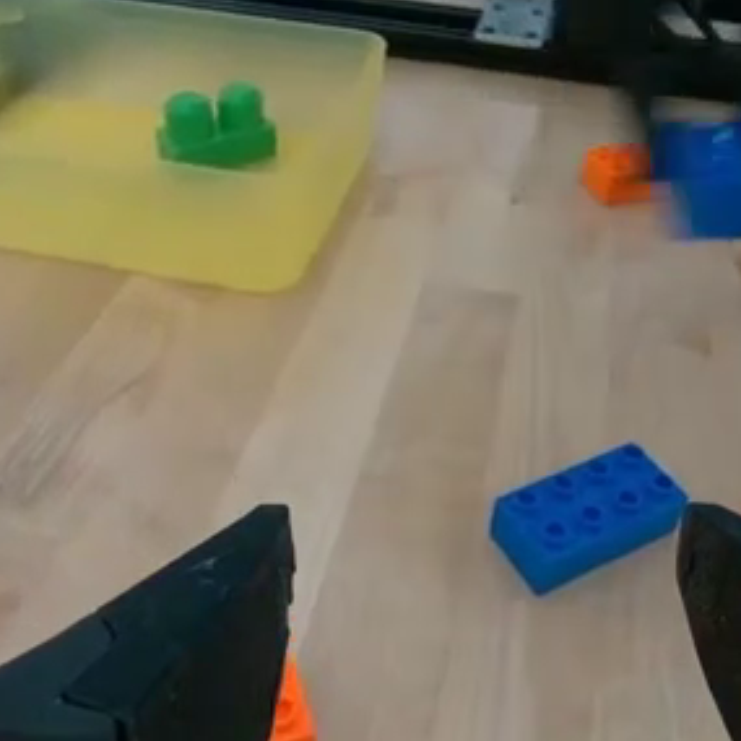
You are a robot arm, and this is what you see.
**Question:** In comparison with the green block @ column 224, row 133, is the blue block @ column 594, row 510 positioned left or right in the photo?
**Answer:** right

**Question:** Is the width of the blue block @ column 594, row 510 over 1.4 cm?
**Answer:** Yep

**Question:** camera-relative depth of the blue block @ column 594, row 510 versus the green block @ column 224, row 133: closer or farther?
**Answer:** closer

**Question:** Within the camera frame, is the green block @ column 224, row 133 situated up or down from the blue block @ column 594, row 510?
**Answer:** up

